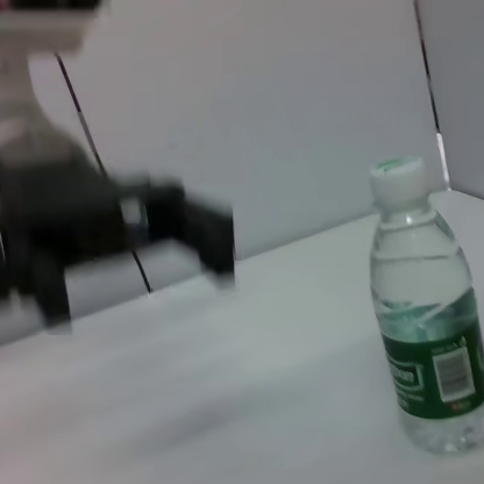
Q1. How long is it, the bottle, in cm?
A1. 18 centimeters

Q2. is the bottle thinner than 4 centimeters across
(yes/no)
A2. no

